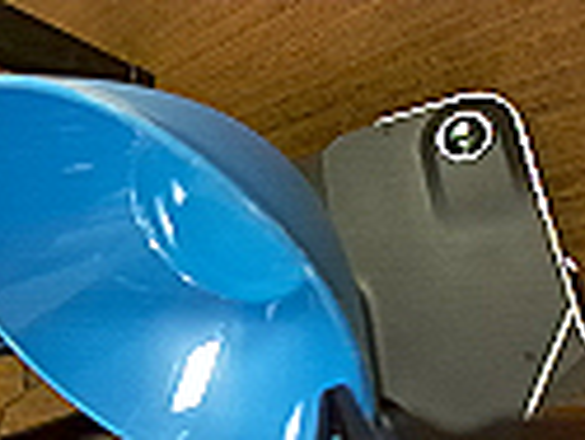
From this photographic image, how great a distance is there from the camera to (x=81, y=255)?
184mm

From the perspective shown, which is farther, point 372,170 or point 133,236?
point 372,170

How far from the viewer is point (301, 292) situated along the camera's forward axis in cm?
17.9

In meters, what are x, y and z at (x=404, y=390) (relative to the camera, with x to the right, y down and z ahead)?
(0.119, 0.182, 0.451)

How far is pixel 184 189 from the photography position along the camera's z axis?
180 millimetres

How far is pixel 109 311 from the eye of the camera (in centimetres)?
19.0

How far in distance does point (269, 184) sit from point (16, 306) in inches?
5.27

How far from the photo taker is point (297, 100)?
79.3cm

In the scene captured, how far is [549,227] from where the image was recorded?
0.407 m

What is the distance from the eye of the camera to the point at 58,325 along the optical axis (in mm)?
180

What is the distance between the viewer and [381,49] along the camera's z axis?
0.674 metres

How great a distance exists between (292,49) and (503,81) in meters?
0.425

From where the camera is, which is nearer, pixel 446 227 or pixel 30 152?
pixel 30 152

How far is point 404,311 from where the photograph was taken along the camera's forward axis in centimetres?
46.4

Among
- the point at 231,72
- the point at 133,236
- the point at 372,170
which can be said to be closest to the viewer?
the point at 133,236

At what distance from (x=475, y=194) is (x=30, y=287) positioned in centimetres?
41.0

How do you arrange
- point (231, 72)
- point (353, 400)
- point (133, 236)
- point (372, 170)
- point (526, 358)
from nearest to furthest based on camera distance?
1. point (353, 400)
2. point (133, 236)
3. point (526, 358)
4. point (372, 170)
5. point (231, 72)

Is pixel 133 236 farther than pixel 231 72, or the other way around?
pixel 231 72

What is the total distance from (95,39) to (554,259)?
1.047 m

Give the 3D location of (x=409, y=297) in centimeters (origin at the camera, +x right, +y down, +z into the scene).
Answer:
(12.8, 8.5, 46.4)

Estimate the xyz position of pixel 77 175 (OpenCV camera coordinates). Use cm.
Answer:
(-8.7, -1.8, 17.0)

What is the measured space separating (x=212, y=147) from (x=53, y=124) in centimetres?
7.8

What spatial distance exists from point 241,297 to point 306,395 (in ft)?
0.180
